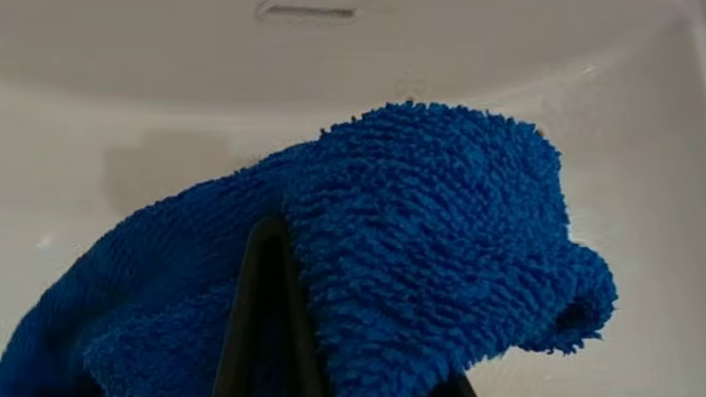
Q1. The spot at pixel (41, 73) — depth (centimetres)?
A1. 45 centimetres

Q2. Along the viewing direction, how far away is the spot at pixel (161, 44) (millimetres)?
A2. 459 millimetres

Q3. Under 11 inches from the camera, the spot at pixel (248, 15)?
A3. no

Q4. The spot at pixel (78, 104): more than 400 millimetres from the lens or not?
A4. yes

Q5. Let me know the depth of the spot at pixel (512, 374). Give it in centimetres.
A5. 52 centimetres

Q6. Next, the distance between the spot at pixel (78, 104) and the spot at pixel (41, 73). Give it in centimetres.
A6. 3 centimetres

